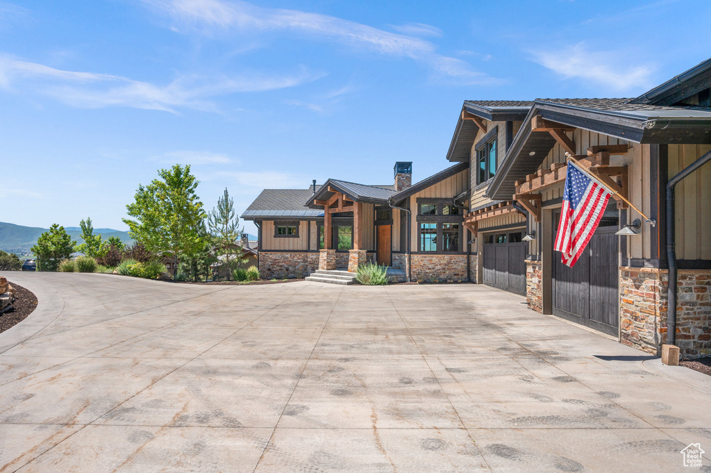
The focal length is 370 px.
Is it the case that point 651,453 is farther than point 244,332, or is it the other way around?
point 244,332

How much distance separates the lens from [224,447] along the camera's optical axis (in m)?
3.45

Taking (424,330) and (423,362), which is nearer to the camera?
(423,362)

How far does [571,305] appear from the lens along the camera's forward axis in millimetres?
8680

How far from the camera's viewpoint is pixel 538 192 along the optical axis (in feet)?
32.6

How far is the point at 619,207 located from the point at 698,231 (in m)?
1.14

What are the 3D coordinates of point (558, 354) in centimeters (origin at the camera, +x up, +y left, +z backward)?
(-202, -348, -633)

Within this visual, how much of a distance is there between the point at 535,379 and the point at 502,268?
9.59 m

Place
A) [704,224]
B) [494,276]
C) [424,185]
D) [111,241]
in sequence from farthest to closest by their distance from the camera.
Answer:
[111,241] → [424,185] → [494,276] → [704,224]

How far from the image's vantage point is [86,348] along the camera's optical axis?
6723 millimetres

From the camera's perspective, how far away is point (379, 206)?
69.9 feet

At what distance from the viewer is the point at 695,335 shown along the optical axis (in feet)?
19.3

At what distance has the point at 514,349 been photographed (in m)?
6.64

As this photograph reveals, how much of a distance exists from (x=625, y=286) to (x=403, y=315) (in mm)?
4910

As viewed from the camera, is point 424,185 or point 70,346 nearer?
point 70,346

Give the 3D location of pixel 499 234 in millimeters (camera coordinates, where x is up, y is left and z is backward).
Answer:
(82, -5669, -14547)

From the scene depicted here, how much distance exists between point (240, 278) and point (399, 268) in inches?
353

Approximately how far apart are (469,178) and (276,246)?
12.4 m

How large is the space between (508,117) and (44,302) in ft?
50.0

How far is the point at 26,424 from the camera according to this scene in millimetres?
3908

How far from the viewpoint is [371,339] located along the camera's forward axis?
742 cm

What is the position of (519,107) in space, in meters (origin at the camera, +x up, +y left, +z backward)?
(4.28, -5.41, -12.24)

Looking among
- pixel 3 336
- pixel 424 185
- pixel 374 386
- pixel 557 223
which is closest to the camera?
pixel 374 386
